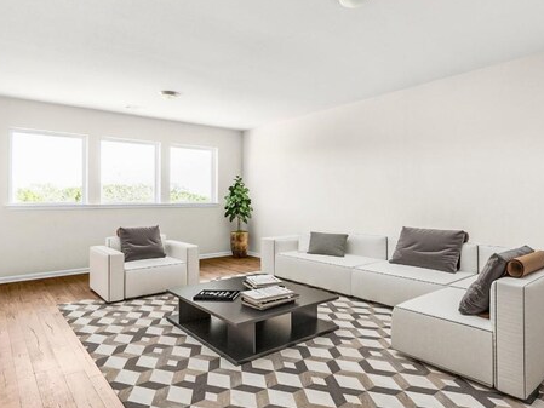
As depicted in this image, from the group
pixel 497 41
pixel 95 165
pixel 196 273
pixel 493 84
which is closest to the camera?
pixel 497 41

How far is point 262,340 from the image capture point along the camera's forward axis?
2891 mm

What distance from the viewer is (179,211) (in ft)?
22.0

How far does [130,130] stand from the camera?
6.15 m

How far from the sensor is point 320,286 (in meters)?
4.44

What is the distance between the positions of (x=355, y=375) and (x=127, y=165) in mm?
5162

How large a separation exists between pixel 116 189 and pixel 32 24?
3.40m

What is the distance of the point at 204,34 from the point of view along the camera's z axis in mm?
3083

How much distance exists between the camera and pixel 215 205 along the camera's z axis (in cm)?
714

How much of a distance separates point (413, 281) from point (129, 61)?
357 cm

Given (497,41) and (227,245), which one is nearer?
(497,41)

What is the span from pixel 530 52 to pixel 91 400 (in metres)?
4.54

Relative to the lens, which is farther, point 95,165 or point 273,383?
point 95,165

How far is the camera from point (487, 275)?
226 cm

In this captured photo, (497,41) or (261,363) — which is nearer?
(261,363)

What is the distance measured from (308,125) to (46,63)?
3.61 metres

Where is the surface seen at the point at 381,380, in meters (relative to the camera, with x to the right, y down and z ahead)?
(0.71, 1.13, 2.31)

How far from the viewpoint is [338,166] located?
5470 mm

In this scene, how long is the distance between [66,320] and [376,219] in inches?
147

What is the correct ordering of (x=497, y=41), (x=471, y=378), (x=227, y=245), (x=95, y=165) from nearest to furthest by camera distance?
(x=471, y=378)
(x=497, y=41)
(x=95, y=165)
(x=227, y=245)

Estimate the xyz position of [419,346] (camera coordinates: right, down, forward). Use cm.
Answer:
(104, 100, 249)

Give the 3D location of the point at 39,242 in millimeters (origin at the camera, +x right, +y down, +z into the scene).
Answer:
(-3281, 544, 5402)

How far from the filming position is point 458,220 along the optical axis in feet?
13.2
